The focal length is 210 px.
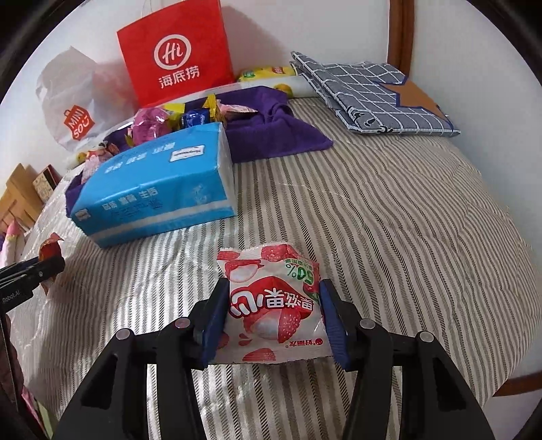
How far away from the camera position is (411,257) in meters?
0.132

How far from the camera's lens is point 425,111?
0.868 feet

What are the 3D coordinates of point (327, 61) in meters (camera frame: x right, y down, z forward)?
(0.140, -0.459, 0.415)

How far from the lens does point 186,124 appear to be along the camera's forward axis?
0.666 feet

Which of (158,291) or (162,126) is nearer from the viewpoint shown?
(158,291)

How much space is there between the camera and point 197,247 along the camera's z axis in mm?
154

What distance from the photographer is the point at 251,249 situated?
0.121 m

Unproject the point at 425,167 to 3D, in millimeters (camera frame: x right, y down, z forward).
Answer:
(186, -78, 201)

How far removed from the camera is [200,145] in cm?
14.2

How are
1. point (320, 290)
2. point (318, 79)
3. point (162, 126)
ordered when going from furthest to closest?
point (318, 79) > point (162, 126) > point (320, 290)

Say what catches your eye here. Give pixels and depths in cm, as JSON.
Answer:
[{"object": "folded grey checked cloth", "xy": [373, 95], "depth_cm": 28.9}, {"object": "white strawberry-print snack packet", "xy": [268, 271], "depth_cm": 10.6}]

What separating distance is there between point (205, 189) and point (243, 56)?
0.479 metres

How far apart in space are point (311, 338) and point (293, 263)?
42mm

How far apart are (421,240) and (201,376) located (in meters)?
0.189

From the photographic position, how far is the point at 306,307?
0.098 m

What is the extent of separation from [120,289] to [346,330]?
0.560 ft

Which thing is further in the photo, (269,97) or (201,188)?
(269,97)

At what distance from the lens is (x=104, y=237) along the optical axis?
152 mm
